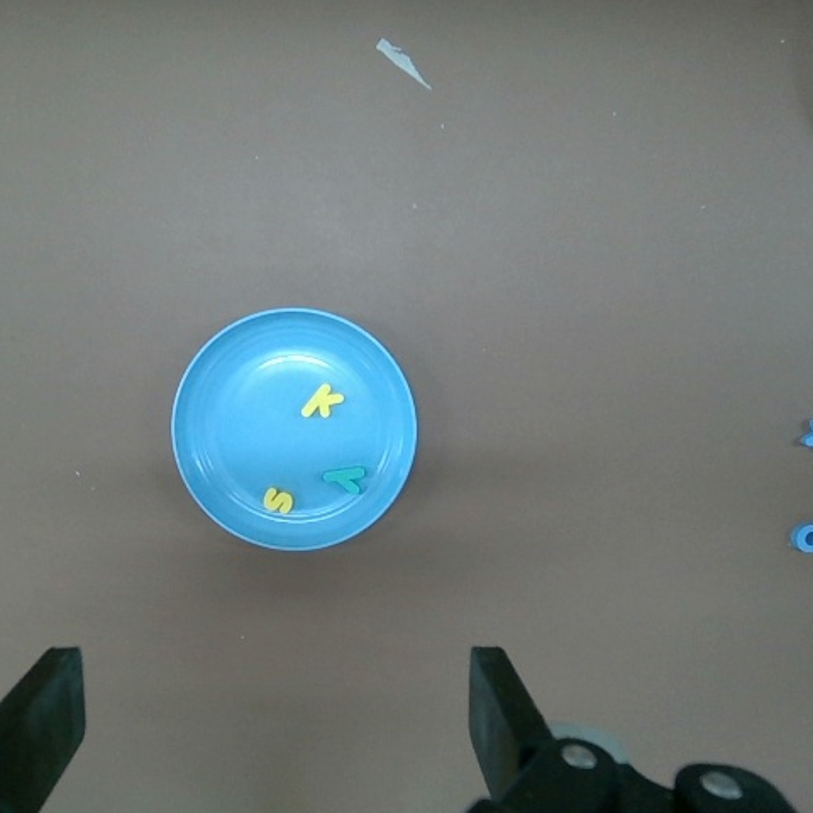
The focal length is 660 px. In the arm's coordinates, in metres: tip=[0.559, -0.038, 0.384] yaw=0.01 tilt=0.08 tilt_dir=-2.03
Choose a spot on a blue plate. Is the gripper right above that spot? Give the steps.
Blue plate: pixel (293, 415)
Going straight down, the gripper lands at: (324, 417)
Gap right in the image: about -0.025 m
Gap up in the image: about 0.001 m
Image right, in the arm's axes = (cos(yaw), sin(yaw)) = (cos(0.01), sin(0.01)) = (1.000, 0.010)
Image up, in the arm's axes = (-sin(yaw), cos(yaw)) = (-0.010, 1.000)
Move = gap right * image right + gap up * image up = -0.025 * (1.000, 0.010) + 0.001 * (-0.010, 1.000) = (-0.025, 0.001) m
Target = tip + move = (0.559, -0.038) + (-0.025, 0.001) = (0.534, -0.037) m
Distance to move = sqrt((-0.025)^2 + 0.001^2) = 0.025 m
Lined up (within 0.02 m)? 0.025 >= 0.02, so no
